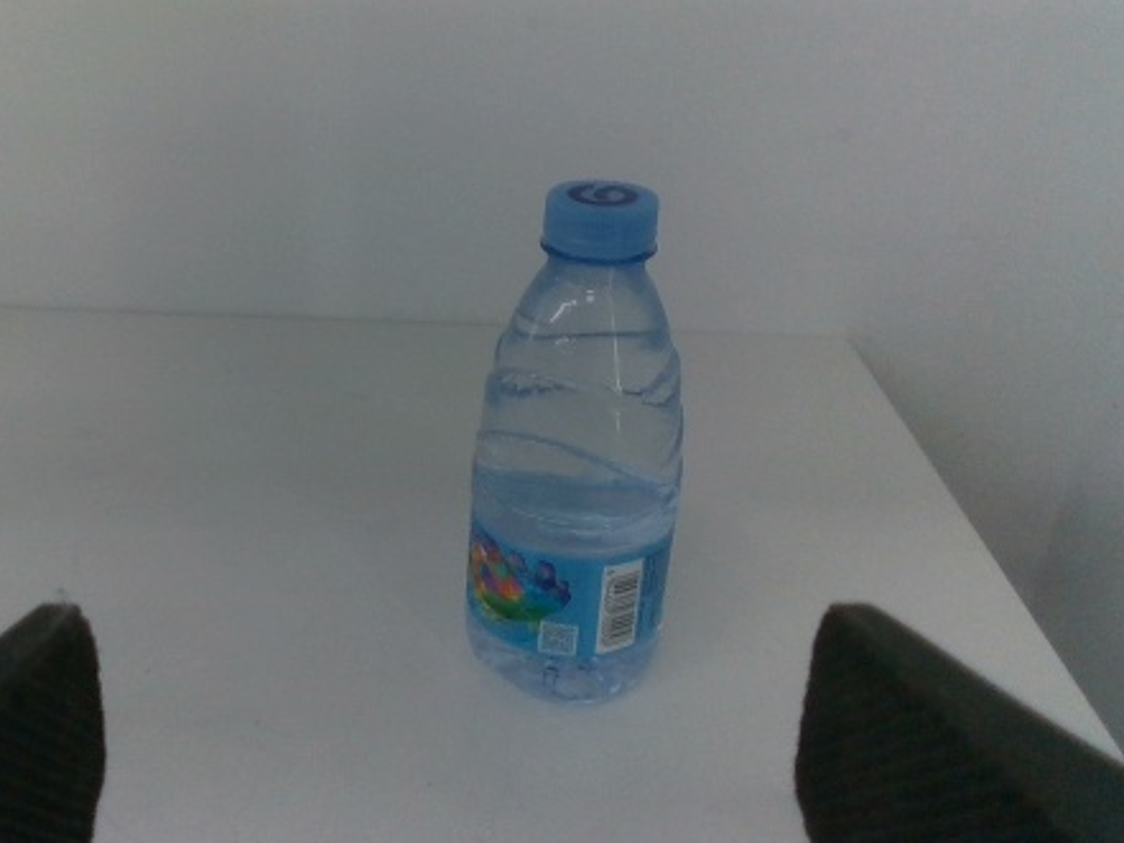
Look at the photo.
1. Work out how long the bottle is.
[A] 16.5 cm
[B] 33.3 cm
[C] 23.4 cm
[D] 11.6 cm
A
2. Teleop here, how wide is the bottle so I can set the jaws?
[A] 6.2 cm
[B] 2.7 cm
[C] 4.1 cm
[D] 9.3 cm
A
